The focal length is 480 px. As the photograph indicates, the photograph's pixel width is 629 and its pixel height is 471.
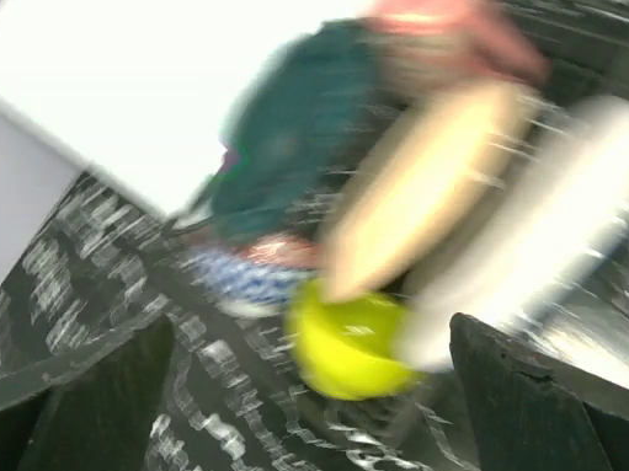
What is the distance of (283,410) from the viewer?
444 mm

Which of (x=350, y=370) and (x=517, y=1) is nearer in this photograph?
(x=350, y=370)

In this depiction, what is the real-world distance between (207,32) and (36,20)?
0.170 meters

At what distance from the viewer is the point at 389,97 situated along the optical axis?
50.2cm

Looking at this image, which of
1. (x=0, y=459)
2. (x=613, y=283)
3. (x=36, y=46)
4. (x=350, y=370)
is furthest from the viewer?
(x=36, y=46)

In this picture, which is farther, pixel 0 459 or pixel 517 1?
pixel 517 1

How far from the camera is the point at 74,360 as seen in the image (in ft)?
0.322

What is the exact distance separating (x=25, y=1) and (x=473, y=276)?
51.3 centimetres

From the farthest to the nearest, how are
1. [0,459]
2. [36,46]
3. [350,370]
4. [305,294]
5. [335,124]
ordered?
[36,46], [335,124], [305,294], [350,370], [0,459]

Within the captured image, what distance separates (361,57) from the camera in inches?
15.67

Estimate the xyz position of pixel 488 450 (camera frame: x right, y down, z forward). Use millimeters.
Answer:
(43, 53, 115)

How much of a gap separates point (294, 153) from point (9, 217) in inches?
16.28

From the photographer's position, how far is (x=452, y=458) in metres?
0.379

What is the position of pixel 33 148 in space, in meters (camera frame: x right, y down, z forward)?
(-0.345, -0.107, 0.593)

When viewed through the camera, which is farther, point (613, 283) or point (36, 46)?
point (36, 46)

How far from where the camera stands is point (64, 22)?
0.492 meters

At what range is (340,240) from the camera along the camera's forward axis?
0.321 meters

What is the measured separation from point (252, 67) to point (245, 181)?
0.167 m

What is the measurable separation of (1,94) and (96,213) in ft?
0.582

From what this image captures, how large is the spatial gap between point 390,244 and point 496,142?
82mm

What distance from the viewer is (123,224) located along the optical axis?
59.1cm

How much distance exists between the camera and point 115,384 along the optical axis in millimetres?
106

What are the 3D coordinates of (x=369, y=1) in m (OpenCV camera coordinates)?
(0.042, -0.178, 0.372)
